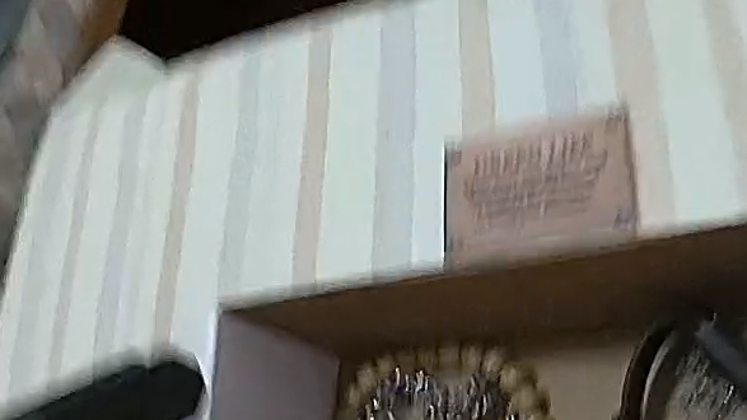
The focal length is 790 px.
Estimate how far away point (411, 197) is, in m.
0.314
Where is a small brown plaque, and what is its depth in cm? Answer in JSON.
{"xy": [550, 181], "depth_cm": 28.7}
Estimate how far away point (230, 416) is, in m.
0.242
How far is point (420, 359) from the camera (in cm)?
27.8
